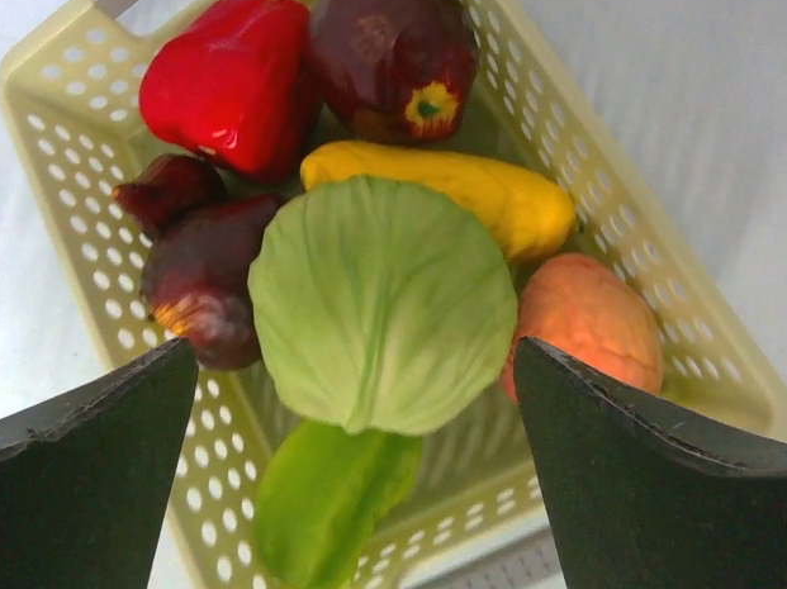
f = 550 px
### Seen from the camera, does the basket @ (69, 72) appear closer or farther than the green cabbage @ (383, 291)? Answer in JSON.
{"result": "farther"}

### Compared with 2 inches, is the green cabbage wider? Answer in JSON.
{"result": true}

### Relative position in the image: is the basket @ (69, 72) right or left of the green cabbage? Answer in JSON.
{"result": "left"}

